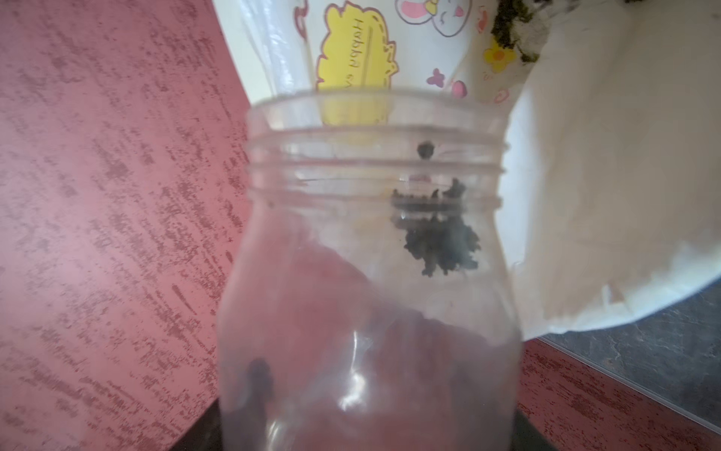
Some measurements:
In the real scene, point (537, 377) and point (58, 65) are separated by 85.9cm, point to point.
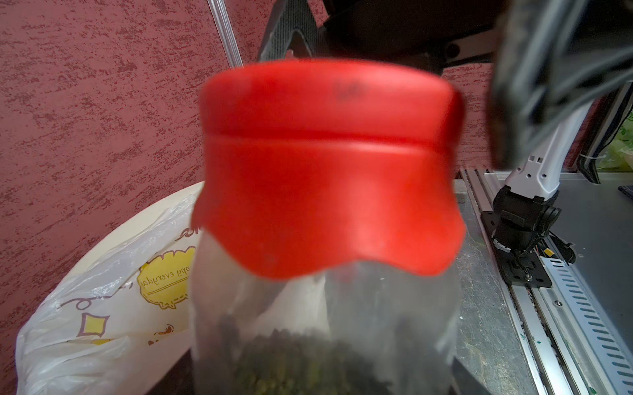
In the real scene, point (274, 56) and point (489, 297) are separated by 53.5cm, point to point.
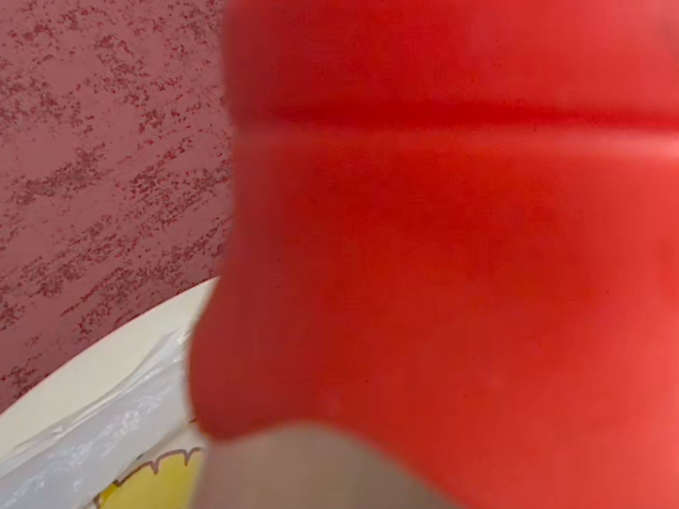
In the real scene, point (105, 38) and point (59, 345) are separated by 23.7cm, point to point.
